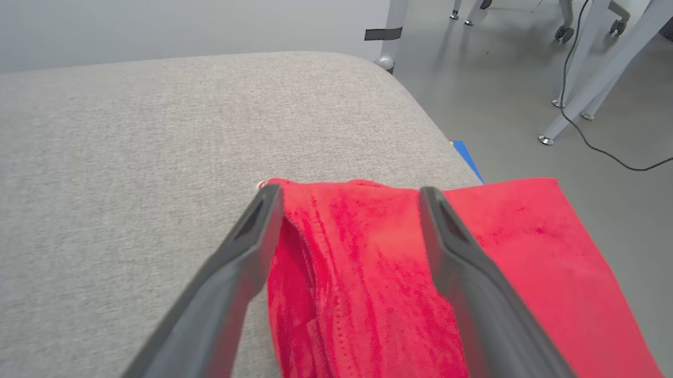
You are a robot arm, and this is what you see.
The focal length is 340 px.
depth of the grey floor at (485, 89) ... 110.1 cm
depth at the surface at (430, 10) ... 147.8 cm
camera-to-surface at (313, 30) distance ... 53.7 cm
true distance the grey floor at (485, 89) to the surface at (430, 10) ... 61.4 cm
